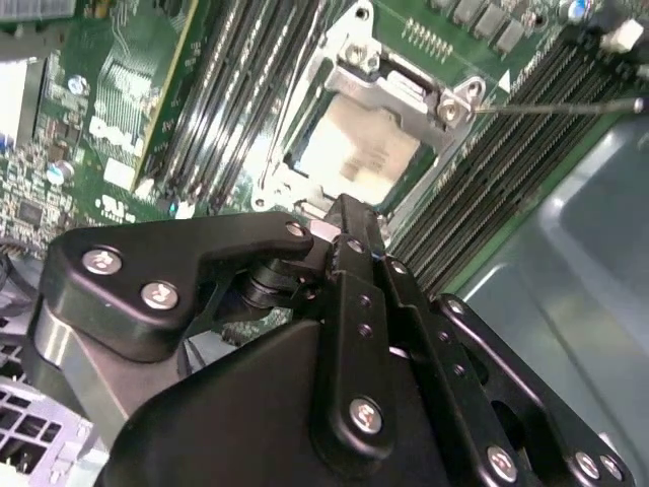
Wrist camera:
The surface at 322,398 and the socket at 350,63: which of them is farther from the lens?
The socket at 350,63.
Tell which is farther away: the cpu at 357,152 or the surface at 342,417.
The cpu at 357,152.
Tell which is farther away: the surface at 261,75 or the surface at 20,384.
The surface at 20,384.
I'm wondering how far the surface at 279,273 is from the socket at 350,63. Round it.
Approximately 10 centimetres.
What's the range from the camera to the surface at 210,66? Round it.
Approximately 17 centimetres.
